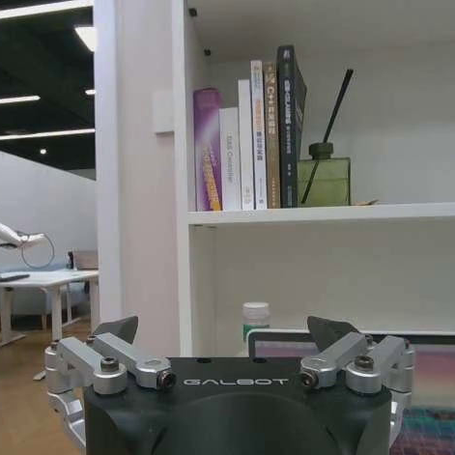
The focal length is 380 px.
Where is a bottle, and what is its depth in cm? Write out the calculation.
Position in the image: (255, 311)
Edges: (243, 322), (269, 322)
Apparent span = 269 - 243 = 26 px
Physical span ≈ 3.8 cm
Distance from the camera = focal length * physical span / apparent span = 380 * 3.8 / 26 = 55.5 cm
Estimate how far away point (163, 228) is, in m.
0.823
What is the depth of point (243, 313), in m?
0.572
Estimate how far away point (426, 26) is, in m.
0.659
